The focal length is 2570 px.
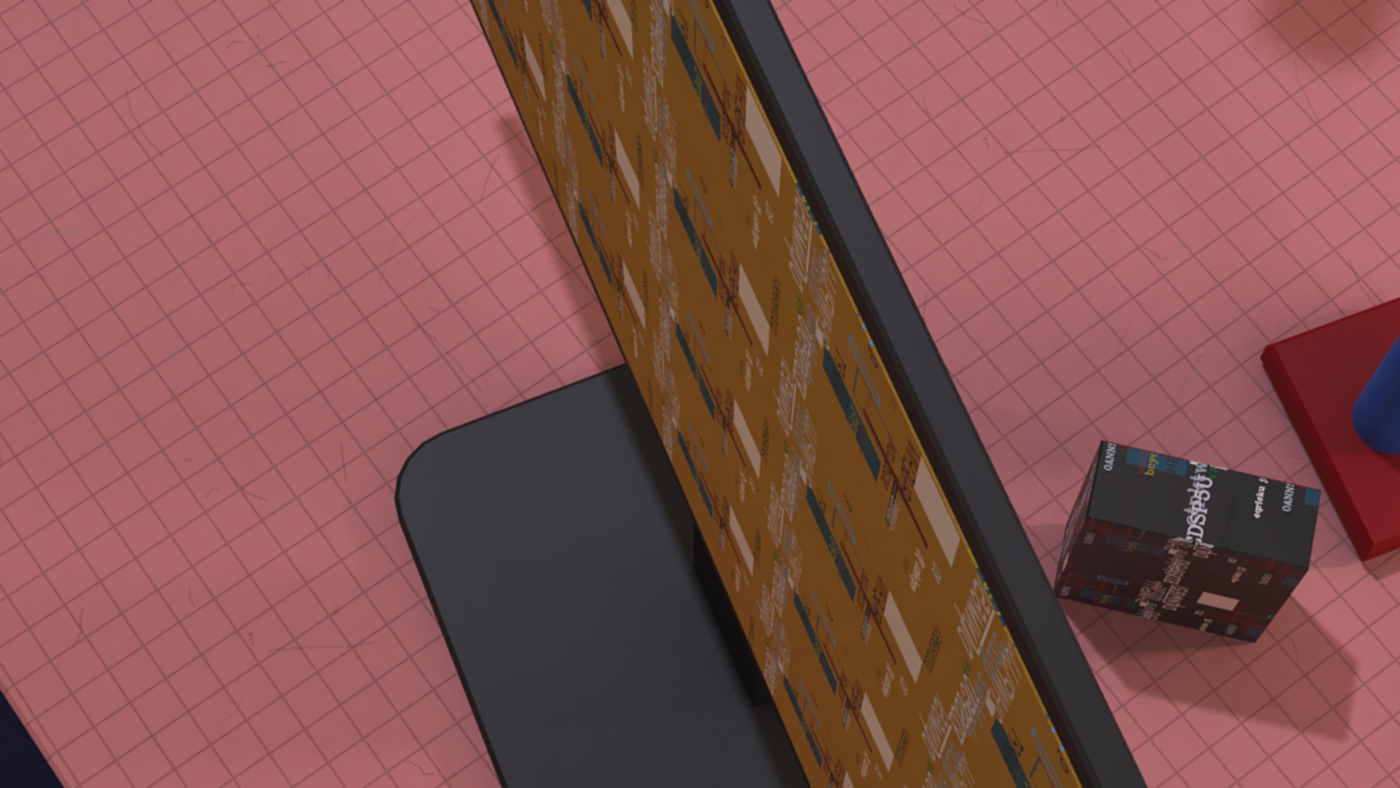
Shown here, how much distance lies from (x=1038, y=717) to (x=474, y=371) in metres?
0.536

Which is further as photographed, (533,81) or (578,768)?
(578,768)

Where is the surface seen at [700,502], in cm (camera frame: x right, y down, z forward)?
(0.0, 3.2, 74.6)

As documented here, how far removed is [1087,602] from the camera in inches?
35.81

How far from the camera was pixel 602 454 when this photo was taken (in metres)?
0.922

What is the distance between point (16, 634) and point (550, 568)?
0.625 ft

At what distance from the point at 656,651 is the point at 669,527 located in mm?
46

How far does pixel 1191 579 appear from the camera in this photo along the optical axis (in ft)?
2.827

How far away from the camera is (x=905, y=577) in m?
0.496

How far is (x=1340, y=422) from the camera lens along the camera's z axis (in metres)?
0.920

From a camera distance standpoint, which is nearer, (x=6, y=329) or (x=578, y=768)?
(x=578, y=768)

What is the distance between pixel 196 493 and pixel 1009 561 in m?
0.553

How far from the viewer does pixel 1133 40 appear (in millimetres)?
996

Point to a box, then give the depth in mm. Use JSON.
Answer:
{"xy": [1186, 542], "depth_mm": 831}

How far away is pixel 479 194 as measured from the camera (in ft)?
3.186

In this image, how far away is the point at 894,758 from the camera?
584 mm

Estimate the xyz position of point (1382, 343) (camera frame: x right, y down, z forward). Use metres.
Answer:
(0.248, -0.018, 0.931)

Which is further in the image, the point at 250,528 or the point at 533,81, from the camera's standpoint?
the point at 250,528
